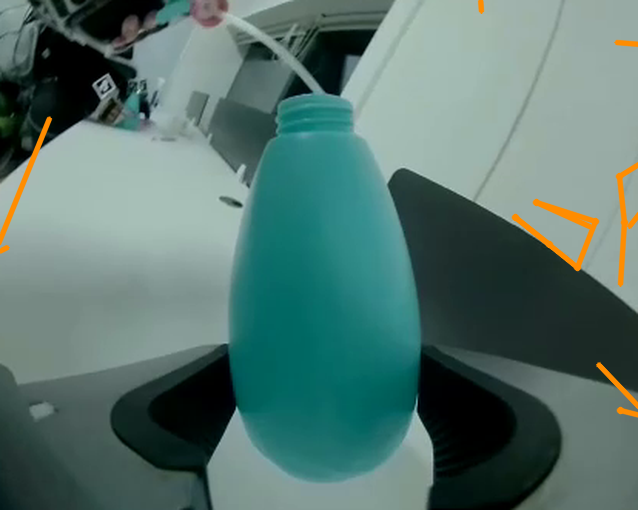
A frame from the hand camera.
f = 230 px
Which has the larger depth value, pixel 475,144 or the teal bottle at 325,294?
pixel 475,144
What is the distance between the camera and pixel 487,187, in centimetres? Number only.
44.9
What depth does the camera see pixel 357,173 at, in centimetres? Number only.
8.0
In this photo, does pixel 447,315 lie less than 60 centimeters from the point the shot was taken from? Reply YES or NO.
YES
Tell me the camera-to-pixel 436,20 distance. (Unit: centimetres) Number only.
46.0
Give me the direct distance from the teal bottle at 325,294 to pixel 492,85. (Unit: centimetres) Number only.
69.4
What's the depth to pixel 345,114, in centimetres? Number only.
8.5
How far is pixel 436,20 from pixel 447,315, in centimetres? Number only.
84.7
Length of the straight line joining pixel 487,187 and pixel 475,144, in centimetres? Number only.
11.3
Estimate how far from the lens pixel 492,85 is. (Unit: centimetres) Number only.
40.5
